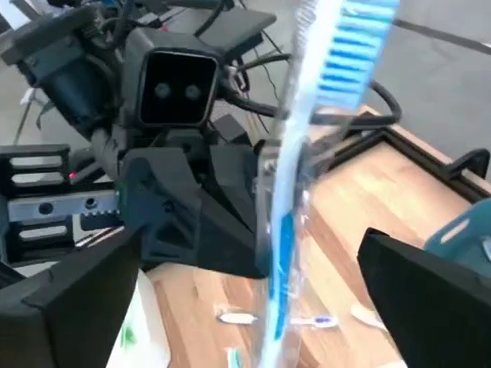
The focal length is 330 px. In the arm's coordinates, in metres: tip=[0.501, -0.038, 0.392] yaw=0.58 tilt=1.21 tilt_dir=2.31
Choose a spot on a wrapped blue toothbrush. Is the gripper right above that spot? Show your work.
Wrapped blue toothbrush: at (294, 193)
Going straight down, the gripper lands at: (256, 249)
Gap right in the image: about 0.018 m
Gap up in the image: about 0.000 m
Image right, in the arm's axes = (cos(yaw), sin(yaw)) = (cos(0.58), sin(0.58)) = (0.836, 0.548)
Image up, in the arm's axes = (-sin(yaw), cos(yaw)) = (-0.548, 0.836)
Move = gap right * image right + gap up * image up = 0.018 * (0.836, 0.548) + 0.000 * (-0.548, 0.836) = (0.015, 0.010) m
Goal = tip + move = (0.501, -0.038) + (0.015, 0.010) = (0.516, -0.028) m
Distance to move = sqrt(0.015^2 + 0.010^2) = 0.018 m
Lined up (within 0.02 m)? 0.018 < 0.02, so yes
